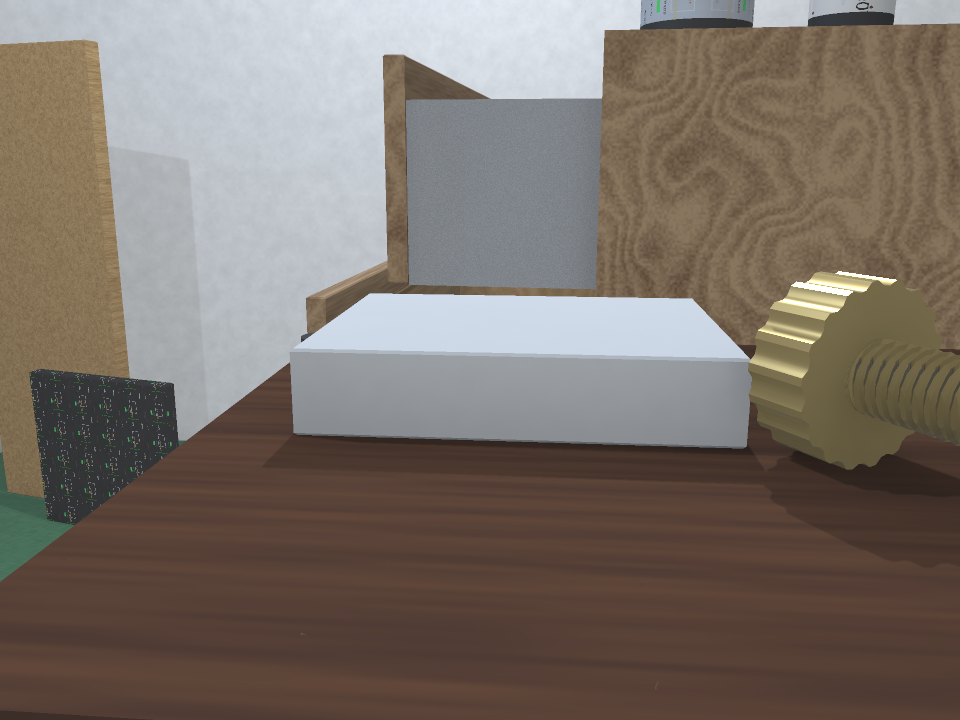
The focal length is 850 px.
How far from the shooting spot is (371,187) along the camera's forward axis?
3.509 metres

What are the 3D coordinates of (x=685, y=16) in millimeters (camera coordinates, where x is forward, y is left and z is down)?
(644, -156, -260)

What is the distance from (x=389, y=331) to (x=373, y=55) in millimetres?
3381

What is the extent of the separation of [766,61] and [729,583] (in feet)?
1.136

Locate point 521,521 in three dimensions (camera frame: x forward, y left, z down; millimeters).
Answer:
(183, -9, 35)

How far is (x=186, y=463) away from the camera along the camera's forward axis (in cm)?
21.7

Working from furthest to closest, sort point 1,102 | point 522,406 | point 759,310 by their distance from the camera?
point 1,102
point 759,310
point 522,406

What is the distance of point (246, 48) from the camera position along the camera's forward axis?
339.0 cm

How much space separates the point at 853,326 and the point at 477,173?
0.301 metres

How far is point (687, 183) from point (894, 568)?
0.315 m

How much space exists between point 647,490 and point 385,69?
13.34 inches

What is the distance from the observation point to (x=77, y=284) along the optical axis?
2.848 m

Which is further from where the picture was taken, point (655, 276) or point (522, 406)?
point (655, 276)

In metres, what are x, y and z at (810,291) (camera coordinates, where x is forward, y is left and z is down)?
(0.209, -0.081, -0.017)

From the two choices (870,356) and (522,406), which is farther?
(522,406)

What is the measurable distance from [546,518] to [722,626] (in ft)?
0.167

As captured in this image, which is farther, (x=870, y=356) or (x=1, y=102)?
(x=1, y=102)

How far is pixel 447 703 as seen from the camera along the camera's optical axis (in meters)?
0.122

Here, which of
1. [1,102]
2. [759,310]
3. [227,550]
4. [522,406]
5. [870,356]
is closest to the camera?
[227,550]

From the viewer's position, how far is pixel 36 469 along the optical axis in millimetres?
3100

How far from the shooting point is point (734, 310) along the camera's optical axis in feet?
1.502

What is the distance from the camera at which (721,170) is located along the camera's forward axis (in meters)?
0.443

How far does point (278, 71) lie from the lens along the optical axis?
11.182 ft
